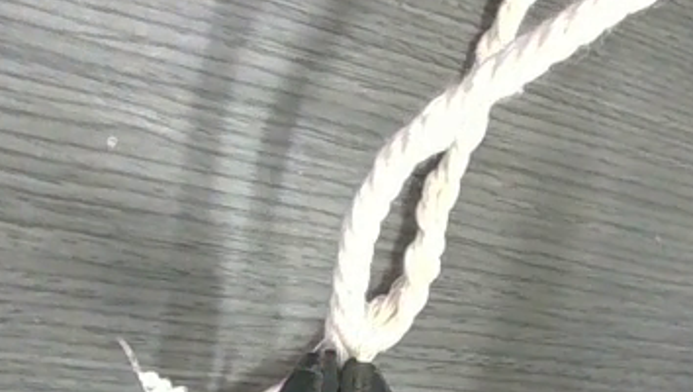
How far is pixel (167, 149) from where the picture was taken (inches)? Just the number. 6.6
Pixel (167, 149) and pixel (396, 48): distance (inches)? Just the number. 2.1
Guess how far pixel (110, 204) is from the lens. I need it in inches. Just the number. 6.5
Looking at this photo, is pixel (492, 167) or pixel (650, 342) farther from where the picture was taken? pixel (650, 342)
